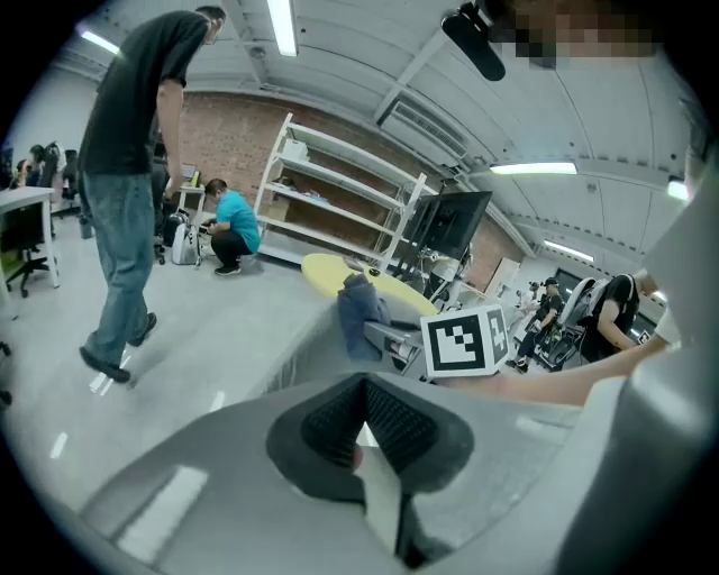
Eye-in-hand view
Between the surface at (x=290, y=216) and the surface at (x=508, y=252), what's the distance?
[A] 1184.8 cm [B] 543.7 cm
B
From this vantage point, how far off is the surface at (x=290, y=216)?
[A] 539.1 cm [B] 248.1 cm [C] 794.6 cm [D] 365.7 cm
B
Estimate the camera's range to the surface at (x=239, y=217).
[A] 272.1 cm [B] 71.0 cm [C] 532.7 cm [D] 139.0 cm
D
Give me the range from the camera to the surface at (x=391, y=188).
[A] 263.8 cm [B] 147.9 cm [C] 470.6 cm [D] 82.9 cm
A
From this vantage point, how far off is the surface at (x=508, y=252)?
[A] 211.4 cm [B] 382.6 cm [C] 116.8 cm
B
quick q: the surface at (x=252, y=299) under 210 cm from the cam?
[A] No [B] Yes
B
